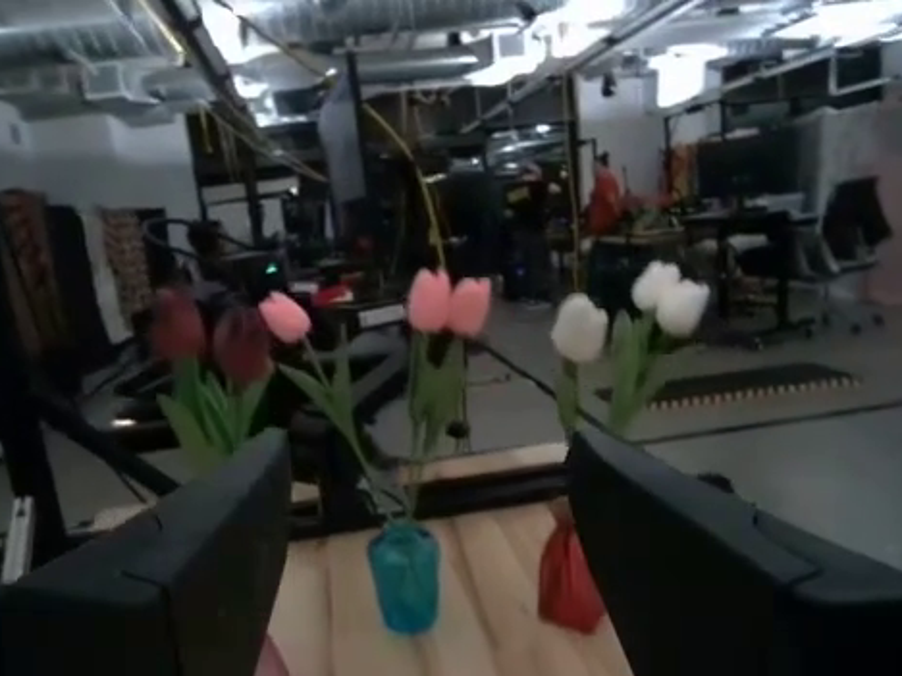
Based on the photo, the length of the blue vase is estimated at 10 cm.
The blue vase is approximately 6 cm in width.
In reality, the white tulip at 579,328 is 4 cm wide.
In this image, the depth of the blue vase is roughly 56 cm.
